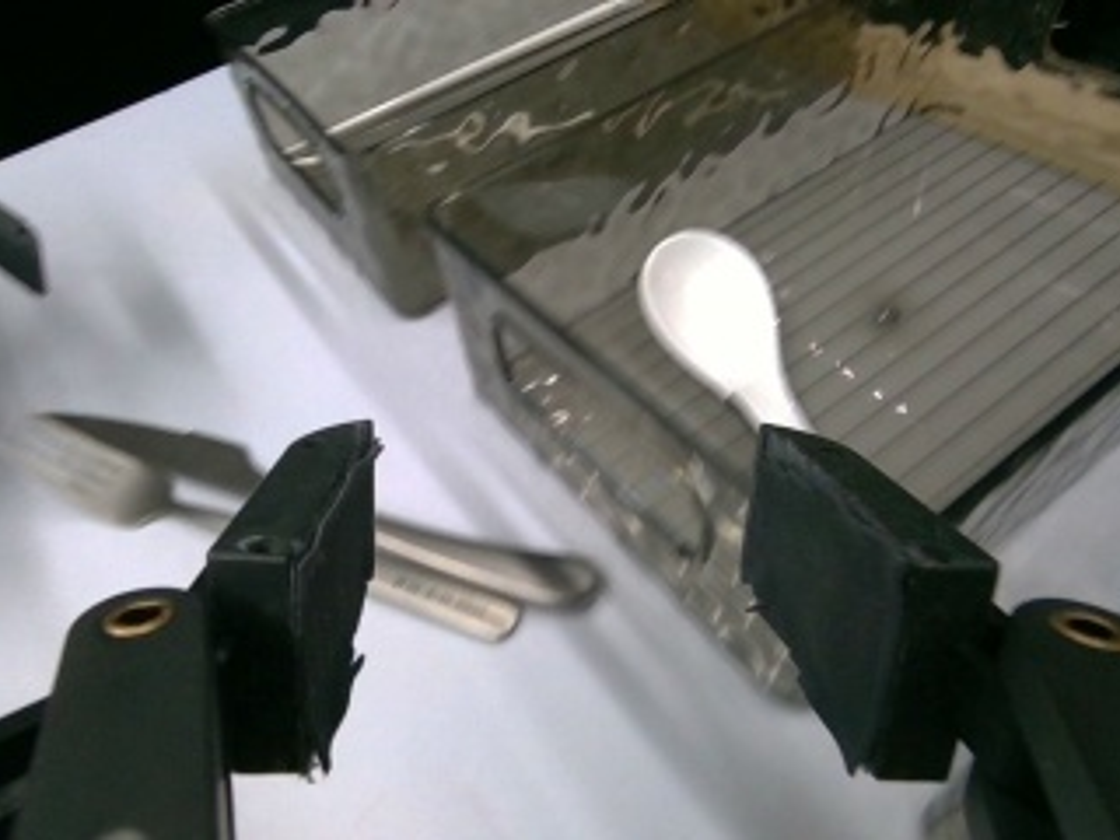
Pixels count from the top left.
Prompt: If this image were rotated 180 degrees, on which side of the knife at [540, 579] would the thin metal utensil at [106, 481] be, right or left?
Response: Right.

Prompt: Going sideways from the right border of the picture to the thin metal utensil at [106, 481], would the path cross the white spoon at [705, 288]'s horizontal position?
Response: Yes.

